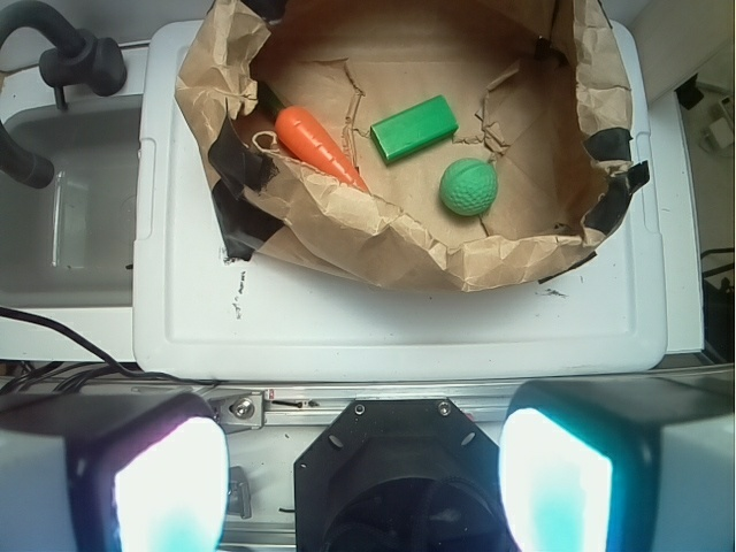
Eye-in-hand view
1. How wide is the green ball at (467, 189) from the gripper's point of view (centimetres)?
4
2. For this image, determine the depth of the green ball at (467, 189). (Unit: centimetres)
26
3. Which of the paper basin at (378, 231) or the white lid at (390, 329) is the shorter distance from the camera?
paper basin
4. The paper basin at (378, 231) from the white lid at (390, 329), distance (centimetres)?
12
